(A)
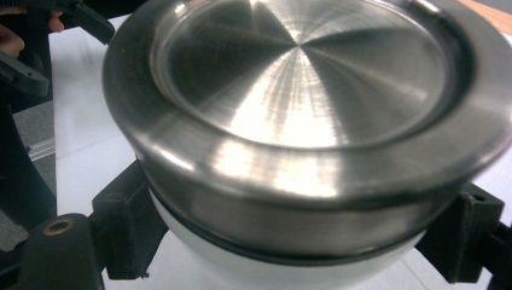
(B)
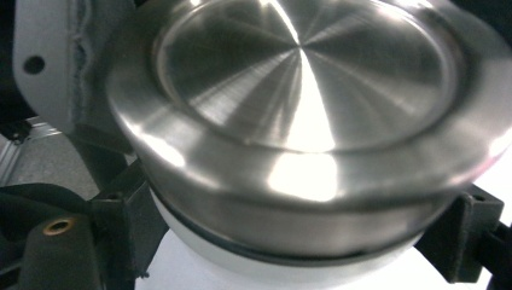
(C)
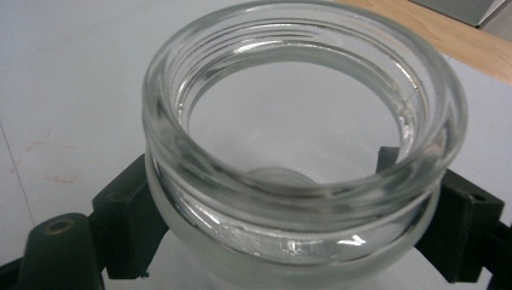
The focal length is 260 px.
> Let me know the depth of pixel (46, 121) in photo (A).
Pixel (46, 121) in photo (A) appears at a camera distance of 51.4 inches.
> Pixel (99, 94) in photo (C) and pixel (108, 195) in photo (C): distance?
A string stretched from pixel (99, 94) in photo (C) to pixel (108, 195) in photo (C) would measure 6.2 inches.
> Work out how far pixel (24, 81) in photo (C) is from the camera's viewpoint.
From where the picture was taken, pixel (24, 81) in photo (C) is about 7.9 inches away.
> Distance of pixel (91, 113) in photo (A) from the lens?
From the lens, pixel (91, 113) in photo (A) is about 10.6 inches away.
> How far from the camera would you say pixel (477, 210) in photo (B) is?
From where the picture was taken, pixel (477, 210) in photo (B) is about 2.5 inches away.
